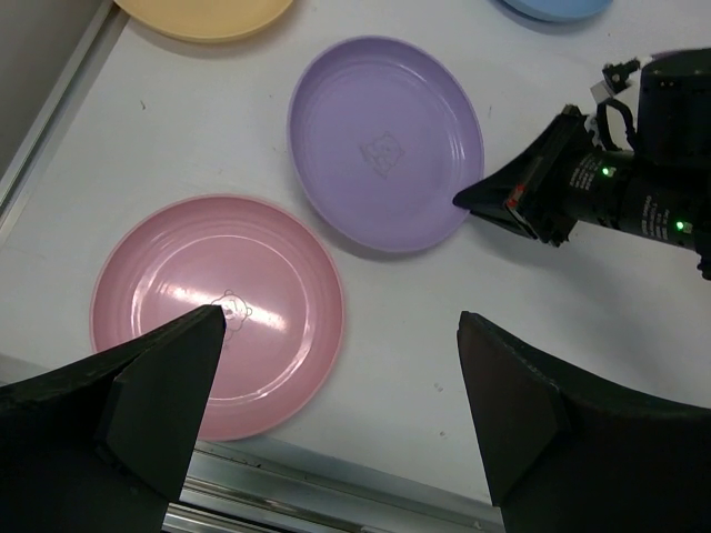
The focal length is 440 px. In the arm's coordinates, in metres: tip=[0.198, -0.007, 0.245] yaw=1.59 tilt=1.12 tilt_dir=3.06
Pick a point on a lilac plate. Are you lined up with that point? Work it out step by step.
Lilac plate: pixel (383, 139)
Going straight down, the gripper lands at: (292, 350)
Gap right in the image ~ 0.082 m
Gap up in the image ~ 0.208 m
Image right, in the arm's axes = (cos(yaw), sin(yaw)) = (cos(1.59), sin(1.59)) = (-0.019, 1.000)
Image up, in the arm's axes = (-sin(yaw), cos(yaw)) = (-1.000, -0.019)
Move = gap right * image right + gap up * image up = 0.082 * (-0.019, 1.000) + 0.208 * (-1.000, -0.019) = (-0.210, 0.078) m
New position = tip + move = (0.198, -0.007) + (-0.210, 0.078) = (-0.012, 0.071) m
Length of the move = sqrt((-0.210)**2 + 0.078**2) = 0.224 m
Lined up (within 0.02 m)? 0.224 >= 0.02, so no
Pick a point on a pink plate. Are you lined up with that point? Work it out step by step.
Pink plate: pixel (189, 278)
Going straight down, the gripper lands at: (292, 350)
Gap right in the image ~ -0.089 m
Gap up in the image ~ 0.060 m
Image right, in the arm's axes = (cos(yaw), sin(yaw)) = (cos(1.59), sin(1.59)) = (-0.019, 1.000)
Image up, in the arm's axes = (-sin(yaw), cos(yaw)) = (-1.000, -0.019)
Move = gap right * image right + gap up * image up = -0.089 * (-0.019, 1.000) + 0.060 * (-1.000, -0.019) = (-0.058, -0.090) m
New position = tip + move = (0.198, -0.007) + (-0.058, -0.090) = (0.140, -0.097) m
Length of the move = sqrt((-0.058)**2 + (-0.090)**2) = 0.107 m
Lined up (within 0.02 m)? 0.107 >= 0.02, so no
